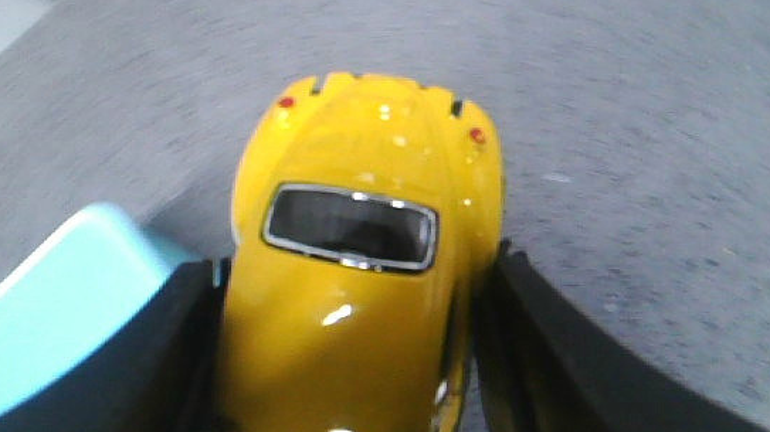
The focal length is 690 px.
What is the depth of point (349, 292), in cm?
10.0
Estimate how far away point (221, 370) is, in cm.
10.5
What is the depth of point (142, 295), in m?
0.31
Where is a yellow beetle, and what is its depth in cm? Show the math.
Position in the image: (370, 183)
Edge pixels: (228, 288), (468, 311)
Apparent span = sqrt((468 - 228)^2 + (311 - 288)^2) = 241 px
Actual span: about 3.8 cm
Distance = focal length * actual span / apparent span = 690 * 3.8 / 241 = 10.9 cm
